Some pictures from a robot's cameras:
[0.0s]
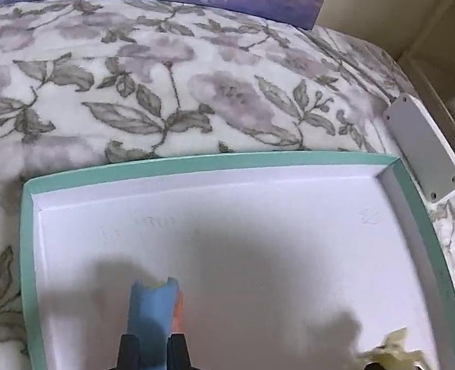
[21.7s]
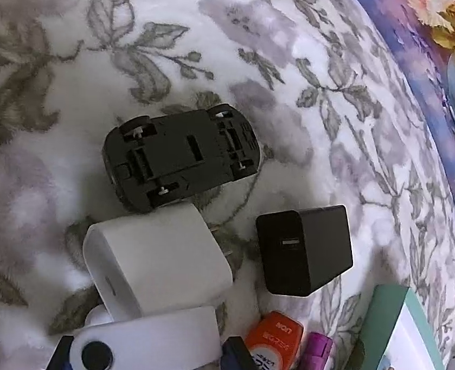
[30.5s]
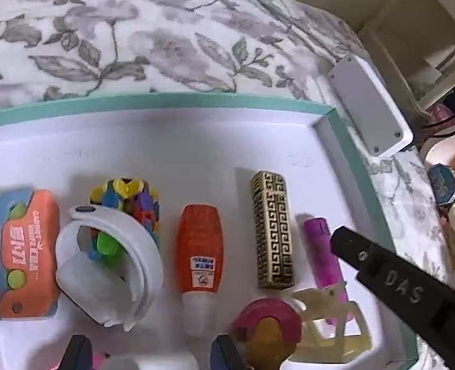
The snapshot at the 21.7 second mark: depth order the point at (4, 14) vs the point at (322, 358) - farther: The point at (322, 358)
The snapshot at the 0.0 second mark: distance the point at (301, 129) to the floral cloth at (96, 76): 17 cm
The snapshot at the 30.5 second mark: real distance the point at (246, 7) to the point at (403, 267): 37 cm
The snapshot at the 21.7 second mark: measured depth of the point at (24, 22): 12 cm
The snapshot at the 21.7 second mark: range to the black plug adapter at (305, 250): 15 cm
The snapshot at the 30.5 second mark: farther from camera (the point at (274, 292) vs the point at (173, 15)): The point at (173, 15)
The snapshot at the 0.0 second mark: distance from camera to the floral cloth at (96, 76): 24 cm
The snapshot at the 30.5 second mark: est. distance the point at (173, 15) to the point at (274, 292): 27 cm
